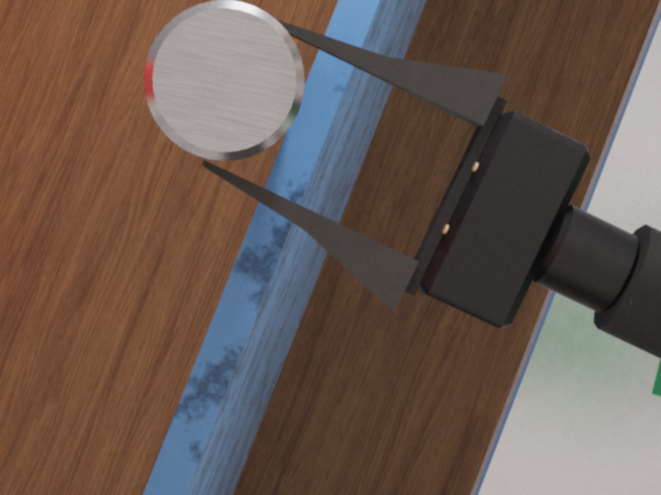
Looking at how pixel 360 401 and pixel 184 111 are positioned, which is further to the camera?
pixel 360 401

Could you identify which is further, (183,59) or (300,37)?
(300,37)

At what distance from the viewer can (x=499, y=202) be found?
806mm

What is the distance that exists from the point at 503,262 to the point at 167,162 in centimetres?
105.3

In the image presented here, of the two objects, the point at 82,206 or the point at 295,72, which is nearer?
the point at 295,72

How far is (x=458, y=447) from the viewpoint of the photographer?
1.802m

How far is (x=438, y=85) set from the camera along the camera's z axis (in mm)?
805

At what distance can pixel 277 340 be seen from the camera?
51.16 inches

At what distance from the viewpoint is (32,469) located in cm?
180.1

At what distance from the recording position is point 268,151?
71.72 inches

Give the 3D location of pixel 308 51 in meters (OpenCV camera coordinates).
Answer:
(-0.024, -0.219, 1.828)

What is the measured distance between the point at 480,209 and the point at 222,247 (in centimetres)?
102.9

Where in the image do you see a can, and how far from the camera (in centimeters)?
(224, 80), 75.1 centimeters

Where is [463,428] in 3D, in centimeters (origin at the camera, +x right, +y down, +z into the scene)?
(14.6, 20.0, 180.3)

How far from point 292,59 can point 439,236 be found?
122 mm

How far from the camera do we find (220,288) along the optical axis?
1813mm

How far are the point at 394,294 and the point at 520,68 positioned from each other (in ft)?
3.478

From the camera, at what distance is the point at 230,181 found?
80.4 centimetres
